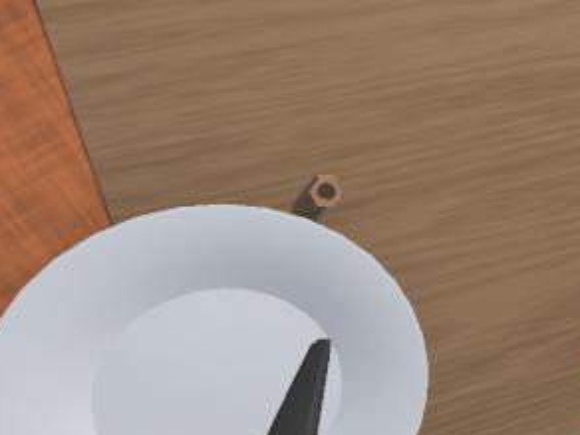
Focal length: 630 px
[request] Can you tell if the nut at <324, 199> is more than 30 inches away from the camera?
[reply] no
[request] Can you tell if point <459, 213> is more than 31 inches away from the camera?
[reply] no
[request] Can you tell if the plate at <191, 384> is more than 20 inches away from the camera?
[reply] no
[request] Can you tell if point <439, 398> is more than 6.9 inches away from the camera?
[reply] yes
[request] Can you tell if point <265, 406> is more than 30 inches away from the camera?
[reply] no
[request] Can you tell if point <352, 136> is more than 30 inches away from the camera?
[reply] no
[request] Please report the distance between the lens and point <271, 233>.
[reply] around 14 inches
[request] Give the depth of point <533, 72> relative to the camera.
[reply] around 14 inches
